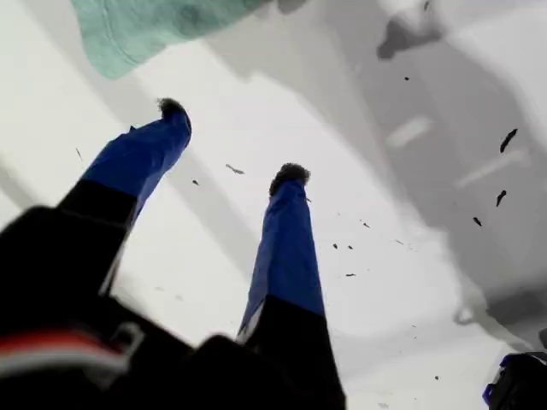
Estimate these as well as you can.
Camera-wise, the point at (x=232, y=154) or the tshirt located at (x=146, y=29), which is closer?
tshirt located at (x=146, y=29)
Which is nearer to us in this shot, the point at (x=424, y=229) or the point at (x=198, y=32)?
point at (x=198, y=32)
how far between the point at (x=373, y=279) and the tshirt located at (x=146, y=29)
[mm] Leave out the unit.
182
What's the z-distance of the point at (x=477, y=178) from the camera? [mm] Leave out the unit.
183
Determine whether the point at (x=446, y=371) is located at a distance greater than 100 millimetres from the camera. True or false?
true
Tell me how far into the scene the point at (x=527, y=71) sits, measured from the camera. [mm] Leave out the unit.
147
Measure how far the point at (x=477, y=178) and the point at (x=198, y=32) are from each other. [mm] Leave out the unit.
134
